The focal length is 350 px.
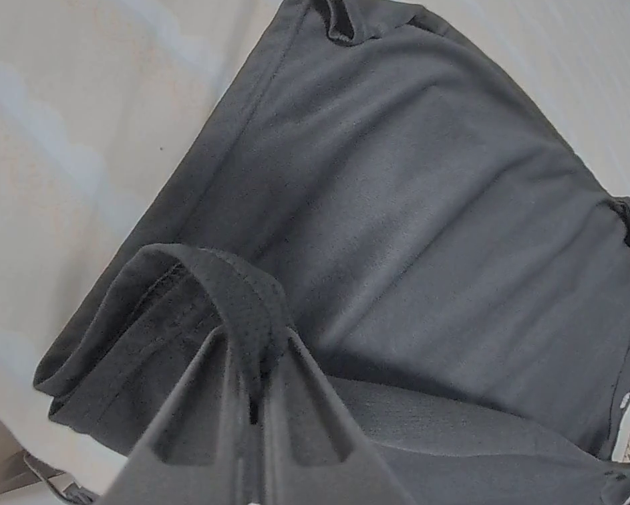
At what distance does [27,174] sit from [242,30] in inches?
5.02

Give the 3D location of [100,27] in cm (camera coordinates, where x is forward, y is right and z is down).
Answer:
(11.8, -10.0, -10.1)

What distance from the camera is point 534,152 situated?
0.829 feet

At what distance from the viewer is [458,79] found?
210 millimetres

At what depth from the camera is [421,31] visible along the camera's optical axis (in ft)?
0.628

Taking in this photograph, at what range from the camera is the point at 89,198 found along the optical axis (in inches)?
4.87

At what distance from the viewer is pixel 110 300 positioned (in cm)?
11.2

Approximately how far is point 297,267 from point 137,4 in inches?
5.93

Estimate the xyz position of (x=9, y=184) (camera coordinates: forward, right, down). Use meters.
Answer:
(0.107, -0.124, -0.020)

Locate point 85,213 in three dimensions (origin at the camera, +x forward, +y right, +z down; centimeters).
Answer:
(12.3, -9.4, -1.2)

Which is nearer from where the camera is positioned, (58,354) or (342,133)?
(58,354)

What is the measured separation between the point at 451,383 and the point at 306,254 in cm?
12.5

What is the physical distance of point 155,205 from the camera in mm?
132

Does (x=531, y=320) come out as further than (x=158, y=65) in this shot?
Yes

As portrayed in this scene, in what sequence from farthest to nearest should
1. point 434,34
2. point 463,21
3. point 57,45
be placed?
point 463,21, point 434,34, point 57,45

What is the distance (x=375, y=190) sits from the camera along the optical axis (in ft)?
0.583

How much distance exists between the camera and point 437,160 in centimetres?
19.8

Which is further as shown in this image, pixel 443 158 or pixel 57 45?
pixel 443 158

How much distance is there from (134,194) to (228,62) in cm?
8.0

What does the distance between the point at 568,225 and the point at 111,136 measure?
0.343 metres

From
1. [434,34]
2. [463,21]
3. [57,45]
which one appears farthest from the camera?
[463,21]

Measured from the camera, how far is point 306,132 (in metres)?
0.159

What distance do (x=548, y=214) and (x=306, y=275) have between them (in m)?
0.219
